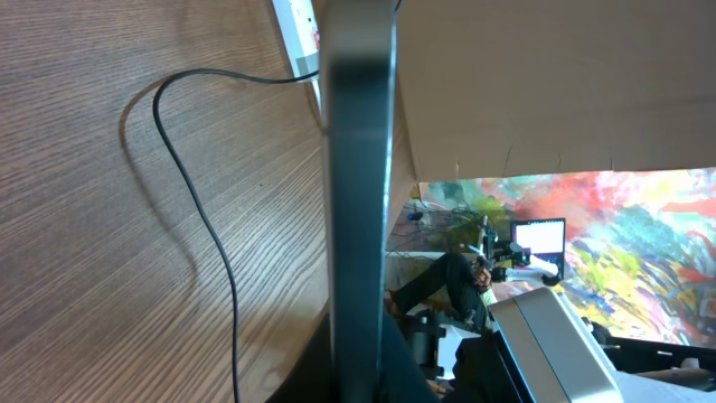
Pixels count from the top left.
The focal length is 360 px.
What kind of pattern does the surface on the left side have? It has a brown wood-grain pattern with fine streaks.
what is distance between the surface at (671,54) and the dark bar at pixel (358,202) They're about 33.4 inches apart.
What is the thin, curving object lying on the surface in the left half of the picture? It is a black cable.
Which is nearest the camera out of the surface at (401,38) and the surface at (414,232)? Looks like the surface at (401,38).
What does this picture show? A close, tilted view shows a wood-grain surface with a black cable on it, a blurry metallic bar down the middle, and a room with a colourful wall, a screen and a partly visible person on the right.
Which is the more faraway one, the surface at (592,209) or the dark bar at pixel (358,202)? The surface at (592,209) is farther.
